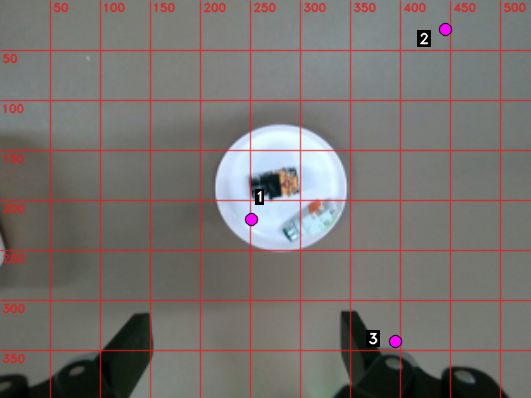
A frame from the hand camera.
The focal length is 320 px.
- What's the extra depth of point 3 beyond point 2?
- approximately 158 millimetres
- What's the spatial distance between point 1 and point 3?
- approximately 333 millimetres
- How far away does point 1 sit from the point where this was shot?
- approximately 483 millimetres
